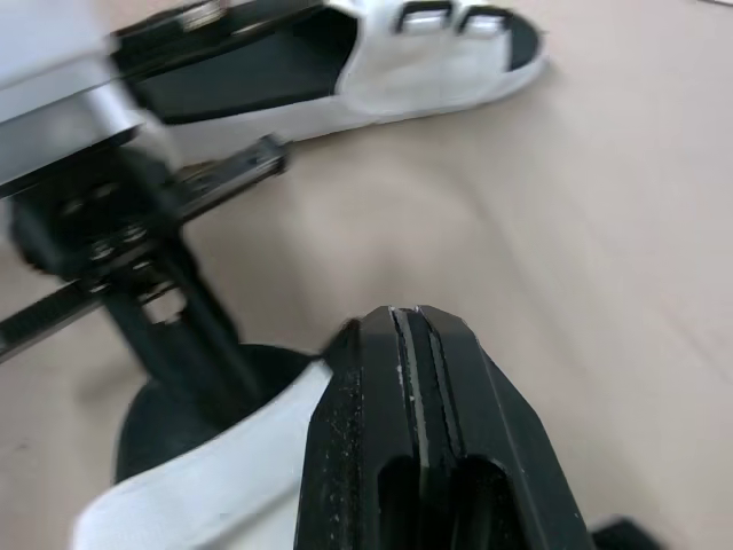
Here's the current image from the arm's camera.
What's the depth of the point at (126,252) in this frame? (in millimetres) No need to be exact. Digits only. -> 133
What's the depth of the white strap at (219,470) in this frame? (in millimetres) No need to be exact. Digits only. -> 100
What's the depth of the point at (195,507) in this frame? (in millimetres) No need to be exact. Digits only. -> 96
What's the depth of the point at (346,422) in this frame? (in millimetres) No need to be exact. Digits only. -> 63
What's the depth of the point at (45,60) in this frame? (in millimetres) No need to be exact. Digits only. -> 80
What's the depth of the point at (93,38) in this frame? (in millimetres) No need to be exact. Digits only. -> 81
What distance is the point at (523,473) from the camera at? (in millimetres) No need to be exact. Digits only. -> 57
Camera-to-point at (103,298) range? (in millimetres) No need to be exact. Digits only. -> 140
